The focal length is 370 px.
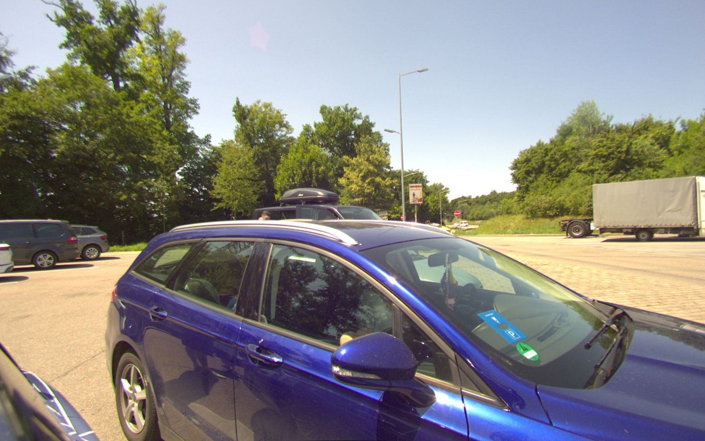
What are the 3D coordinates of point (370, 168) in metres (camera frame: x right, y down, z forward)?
(1.49, -3.16, 23.63)

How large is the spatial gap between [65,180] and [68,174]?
0.94 meters

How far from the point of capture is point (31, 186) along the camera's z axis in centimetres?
2224

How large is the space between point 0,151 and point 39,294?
2121cm

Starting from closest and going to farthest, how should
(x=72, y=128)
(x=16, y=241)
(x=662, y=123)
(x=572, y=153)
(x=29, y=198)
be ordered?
(x=16, y=241), (x=29, y=198), (x=72, y=128), (x=662, y=123), (x=572, y=153)

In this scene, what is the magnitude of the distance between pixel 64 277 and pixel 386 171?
59.8 ft

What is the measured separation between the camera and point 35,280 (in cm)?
1020

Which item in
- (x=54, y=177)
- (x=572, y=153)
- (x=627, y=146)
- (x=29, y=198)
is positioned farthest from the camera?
(x=572, y=153)

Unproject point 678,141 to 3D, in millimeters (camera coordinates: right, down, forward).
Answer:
(33199, -7568, 36693)

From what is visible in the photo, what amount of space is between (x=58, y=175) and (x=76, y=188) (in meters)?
1.41

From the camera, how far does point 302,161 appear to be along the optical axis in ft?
114

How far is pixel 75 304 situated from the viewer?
702 centimetres

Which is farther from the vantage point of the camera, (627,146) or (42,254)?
(627,146)

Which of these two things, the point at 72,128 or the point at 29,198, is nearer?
the point at 29,198

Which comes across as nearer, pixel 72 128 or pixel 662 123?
pixel 72 128

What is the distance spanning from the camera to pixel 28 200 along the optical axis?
21.3 meters

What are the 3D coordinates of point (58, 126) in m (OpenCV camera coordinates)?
(-19.30, -6.02, 24.48)

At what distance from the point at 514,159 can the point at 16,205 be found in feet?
167

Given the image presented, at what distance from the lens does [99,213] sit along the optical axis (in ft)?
88.5

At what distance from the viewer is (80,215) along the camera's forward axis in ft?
89.1

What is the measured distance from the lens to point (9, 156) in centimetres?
2081

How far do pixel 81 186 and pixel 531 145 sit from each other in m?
49.8

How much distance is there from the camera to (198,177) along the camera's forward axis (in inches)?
1506
